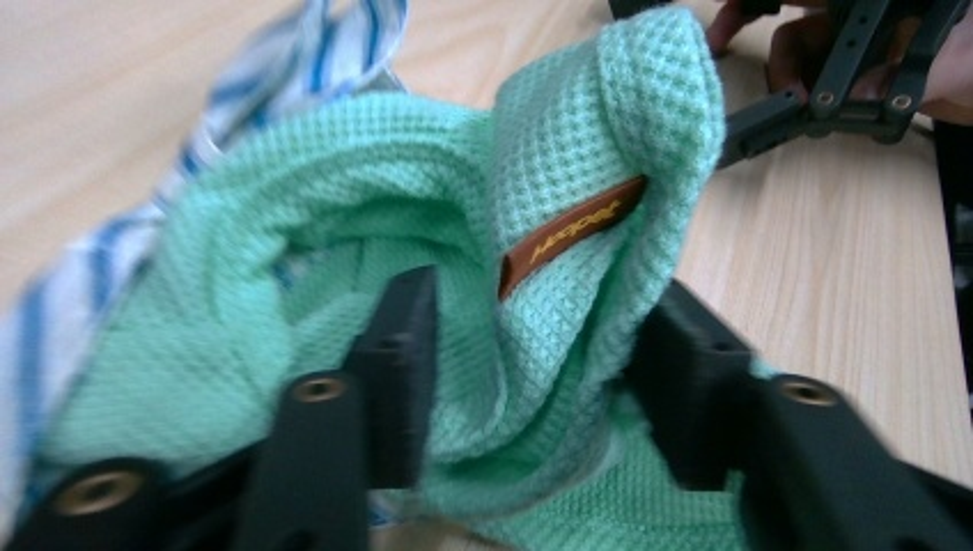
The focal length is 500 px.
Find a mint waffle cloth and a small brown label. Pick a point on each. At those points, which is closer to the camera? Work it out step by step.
Mint waffle cloth: pixel (345, 251), depth ≈ 11.4 cm
Small brown label: pixel (572, 233), depth ≈ 8.1 cm
Depths: 8.1 < 11.4
Closer to the camera: small brown label
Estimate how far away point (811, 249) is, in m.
0.209
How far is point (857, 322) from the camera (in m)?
0.195
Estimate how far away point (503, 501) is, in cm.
8.8
